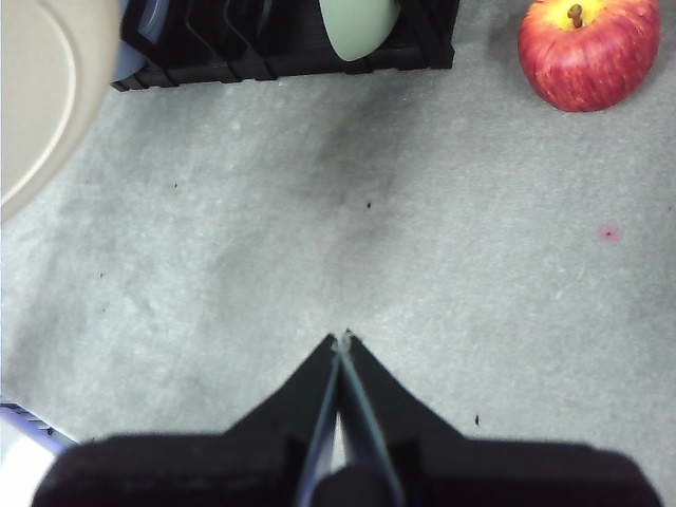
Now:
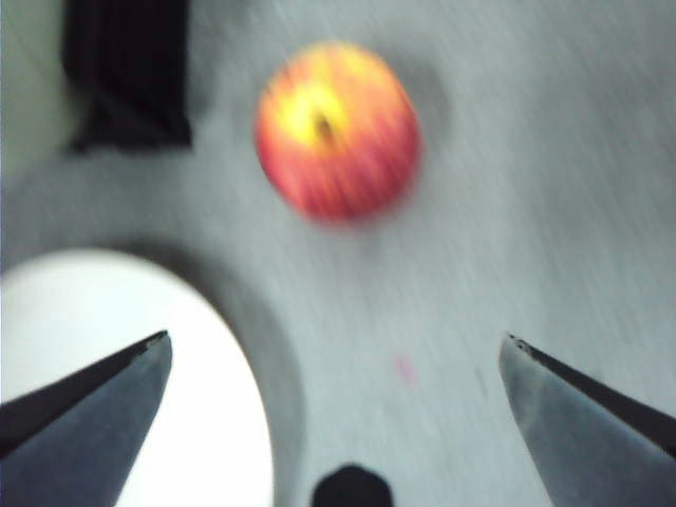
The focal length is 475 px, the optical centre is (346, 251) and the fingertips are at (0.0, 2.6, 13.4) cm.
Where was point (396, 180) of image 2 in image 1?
[638, 65]
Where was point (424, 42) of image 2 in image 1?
out of view
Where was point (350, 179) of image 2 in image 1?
[599, 57]
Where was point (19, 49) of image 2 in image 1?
out of view
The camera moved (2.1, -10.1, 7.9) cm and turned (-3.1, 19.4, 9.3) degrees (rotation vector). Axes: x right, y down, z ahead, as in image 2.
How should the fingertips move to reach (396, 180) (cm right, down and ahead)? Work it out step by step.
Match in image 1: (638, 65)
Lens distortion: small
Without the rotation = (638, 65) rotated by (3.1, -19.4, -9.3) degrees = (422, 31)
Parallax in y = 31 − 180 = -149 px
Pixels from centre = 31 − 251 = -220 px
Depth = (focal length × move down − pixels from centre × move ahead) ÷ parallax = (475 × (-10.1) − (-220) × 7.9) ÷ (-149) = (-4797.5 − (-1738)) ÷ (-149) = -3059.5 ÷ (-149) = 20.5 cm
Right of the camera = (x − centre x) × depth ÷ focal length = (396 − 346) × 20.5 ÷ 475 = 2.2 cm
Down from the camera = (y − centre y) × depth ÷ focal length = (180 − 251) × 20.5 ÷ 475 = -3.1 cm
From the fingertips = (right, down, depth) − fingertips = (2.2, -3.1, 20.5) − (0.0, 2.6, 13.4) = (2.2, -5.7, 7.1) cm
Would closing now pinch that exact spot? no
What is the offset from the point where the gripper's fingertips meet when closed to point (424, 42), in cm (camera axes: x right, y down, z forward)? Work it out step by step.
Match in image 1: out of view, so can't triangulate
Depth by eye ≈ 25.8 cm
Right of the camera = (x − centre x) × depth ÷ focal length = (424 − 346) × 25.8 ÷ 475 = 4.2 cm
Down from the camera = (y − centre y) × depth ÷ focal length = (42 − 251) × 25.8 ÷ 475 = -11.4 cm
From the fingertips = (right, down, depth) − fingertips = (4.2, -11.4, 25.8) − (0.0, 2.6, 13.4) = (4.2, -14.0, 12.4) cm
Would closing now pinch that exact spot? no
